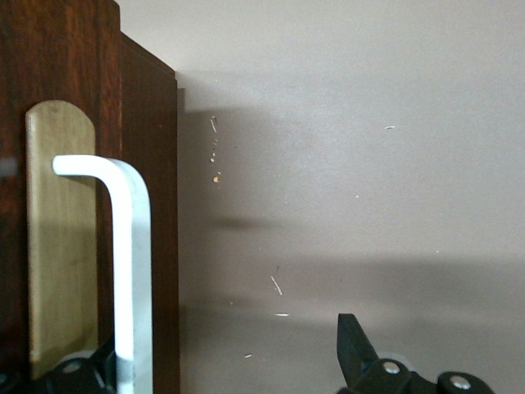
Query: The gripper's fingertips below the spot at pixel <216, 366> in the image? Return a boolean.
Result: false
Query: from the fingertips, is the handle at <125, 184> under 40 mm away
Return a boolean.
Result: false
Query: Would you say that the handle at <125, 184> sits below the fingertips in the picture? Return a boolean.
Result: false
